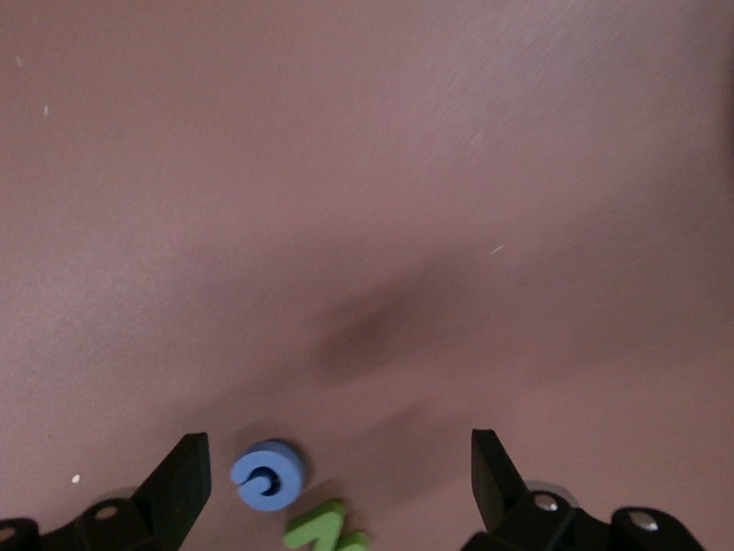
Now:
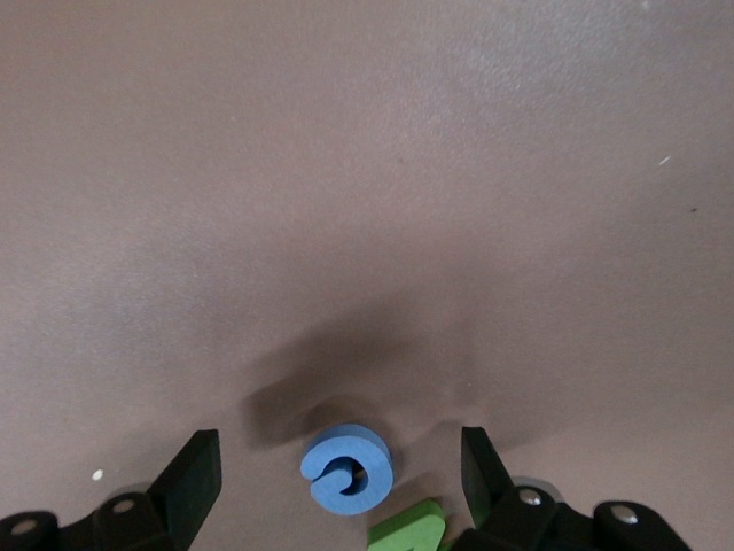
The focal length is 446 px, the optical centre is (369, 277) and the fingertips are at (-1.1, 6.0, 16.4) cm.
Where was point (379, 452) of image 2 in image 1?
[289, 464]
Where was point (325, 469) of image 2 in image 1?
[249, 476]
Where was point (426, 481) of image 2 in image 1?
[330, 486]
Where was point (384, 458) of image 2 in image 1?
[293, 469]
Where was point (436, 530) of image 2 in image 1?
[335, 524]
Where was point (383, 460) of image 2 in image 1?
[293, 470]
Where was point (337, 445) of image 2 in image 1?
[258, 458]
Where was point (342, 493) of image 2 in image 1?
[262, 494]
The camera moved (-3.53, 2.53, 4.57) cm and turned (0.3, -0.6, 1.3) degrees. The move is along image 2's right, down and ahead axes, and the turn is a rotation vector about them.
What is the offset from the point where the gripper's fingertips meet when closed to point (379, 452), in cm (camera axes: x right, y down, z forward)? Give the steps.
Same point in image 1: (289, 464)
Lens distortion: small
Corrected for the turn = (289, 464) rotated by (-0.3, 0.6, -1.3) degrees = (298, 468)
Disparity in x = 298 − 379 = -81 px
Pixels from centre = 298 − 369 = -71 px
Depth = (focal length × move right − pixels from centre × move ahead) / disparity = (446 × (-3.53) − (-71) × 4.57) / (-81) = (-1574.38 − (-324.47)) / (-81) = -1249.91 / (-81) = 15.4 cm
Right of the camera = (x − centre x) × depth / focal length = (379 − 369) × 15.4 / 446 = 0.3 cm
Down from the camera = (y − centre y) × depth / focal length = (452 − 277) × 15.4 / 446 = 6.0 cm
From the fingertips = (right, down, depth) − fingertips = (0.3, 6.0, 15.4) − (-1.1, 6.0, 16.4) = (1.4, 0.0, -1.0) cm
Would closing now pinch that exact spot? yes
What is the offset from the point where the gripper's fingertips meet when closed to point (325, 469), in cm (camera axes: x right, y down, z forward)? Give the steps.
Same point in image 1: (249, 476)
Lens distortion: small
Corrected for the turn = (249, 476) rotated by (-0.3, 0.6, -1.3) degrees = (258, 481)
Disparity in x = 258 − 325 = -67 px
Pixels from centre = 258 − 369 = -111 px
Depth = (focal length × move right − pixels from centre × move ahead) / disparity = (446 × (-3.53) − (-111) × 4.57) / (-67) = (-1574.38 − (-507.27)) / (-67) = -1067.11 / (-67) = 15.9 cm
Right of the camera = (x − centre x) × depth / focal length = (325 − 369) × 15.9 / 446 = -1.6 cm
Down from the camera = (y − centre y) × depth / focal length = (469 − 277) × 15.9 / 446 = 6.8 cm
From the fingertips = (right, down, depth) − fingertips = (-1.6, 6.8, 15.9) − (-1.1, 6.0, 16.4) = (-0.5, 0.8, -0.5) cm
Would closing now pinch that exact spot? yes
